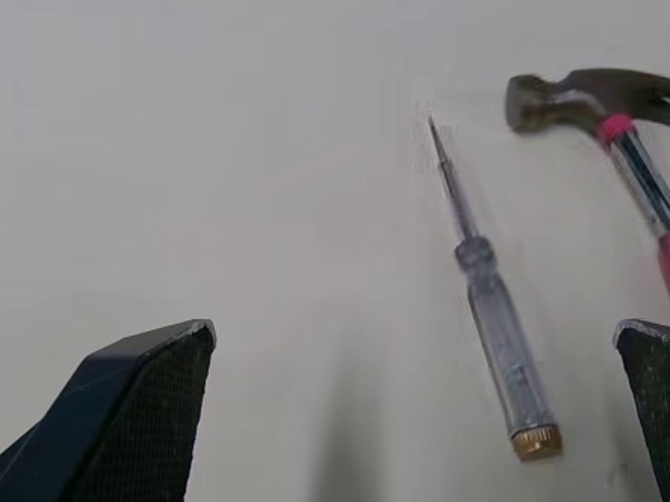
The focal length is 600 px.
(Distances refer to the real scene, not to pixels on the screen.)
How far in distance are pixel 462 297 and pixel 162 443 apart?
118mm

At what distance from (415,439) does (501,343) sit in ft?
0.122

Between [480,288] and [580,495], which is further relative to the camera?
[480,288]

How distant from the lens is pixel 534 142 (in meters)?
0.218

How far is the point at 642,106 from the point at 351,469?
175 mm

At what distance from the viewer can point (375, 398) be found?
161mm

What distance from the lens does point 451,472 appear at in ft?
0.486

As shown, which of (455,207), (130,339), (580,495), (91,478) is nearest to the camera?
(91,478)

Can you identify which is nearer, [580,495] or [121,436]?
[121,436]

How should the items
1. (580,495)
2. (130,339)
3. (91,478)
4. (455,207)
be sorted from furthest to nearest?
(455,207)
(580,495)
(130,339)
(91,478)

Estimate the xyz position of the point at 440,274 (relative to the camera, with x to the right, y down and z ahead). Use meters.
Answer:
(0.033, 0.007, 0.183)

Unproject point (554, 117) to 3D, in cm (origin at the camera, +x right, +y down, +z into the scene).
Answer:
(8.1, -5.0, 21.9)

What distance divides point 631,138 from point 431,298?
0.097 m

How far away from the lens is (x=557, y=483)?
145mm

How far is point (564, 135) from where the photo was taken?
21.9 cm

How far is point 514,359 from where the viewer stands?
0.532 ft

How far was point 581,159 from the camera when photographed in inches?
8.33

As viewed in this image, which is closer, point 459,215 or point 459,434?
point 459,434

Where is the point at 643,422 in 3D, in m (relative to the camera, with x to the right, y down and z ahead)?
(0.049, 0.027, 0.090)

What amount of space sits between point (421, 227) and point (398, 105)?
63 mm

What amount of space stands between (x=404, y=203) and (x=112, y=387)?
5.78 inches

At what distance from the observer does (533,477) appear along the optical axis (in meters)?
0.146

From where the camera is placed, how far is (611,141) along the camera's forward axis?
0.209 meters
